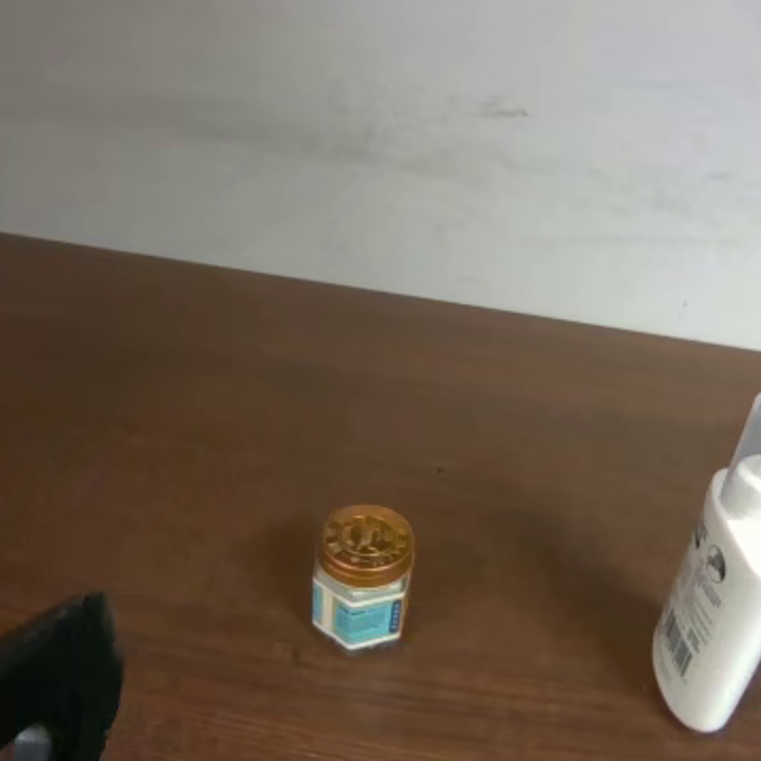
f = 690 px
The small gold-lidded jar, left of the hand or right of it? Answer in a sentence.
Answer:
The small gold-lidded jar lies to the gripper's left.
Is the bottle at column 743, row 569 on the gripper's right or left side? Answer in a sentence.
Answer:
Aligning the TCP with the bottle at column 743, row 569 requires a shift to the right.
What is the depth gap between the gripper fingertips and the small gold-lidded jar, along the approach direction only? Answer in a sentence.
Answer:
Along the tool axis, the small gold-lidded jar sits beyond the tool tip by 15.0 centimeters.
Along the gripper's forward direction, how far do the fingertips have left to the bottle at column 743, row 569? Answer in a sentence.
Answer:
Along the tool axis, the bottle at column 743, row 569 sits beyond the tool tip by 10.9 centimeters.
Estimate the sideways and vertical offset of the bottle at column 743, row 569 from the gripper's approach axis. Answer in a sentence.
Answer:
The in-plane displacement from the gripper axis to the bottle at column 743, row 569 amounts to 9.8 centimeters to the right and 8.7 centimeters down.
